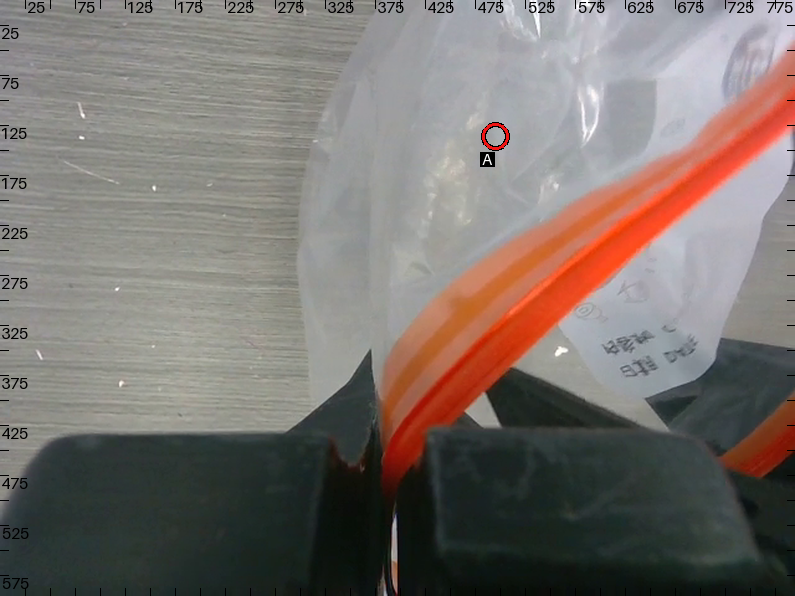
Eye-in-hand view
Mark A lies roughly 0.252 metres from the fingertips.
